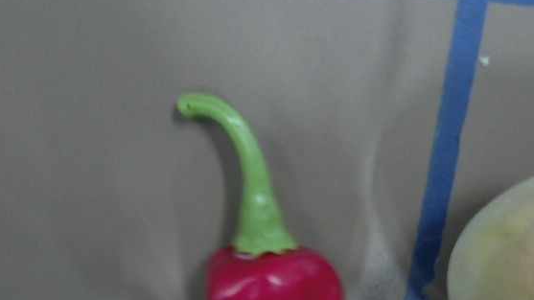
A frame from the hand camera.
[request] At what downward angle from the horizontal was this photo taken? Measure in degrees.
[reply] 75 deg
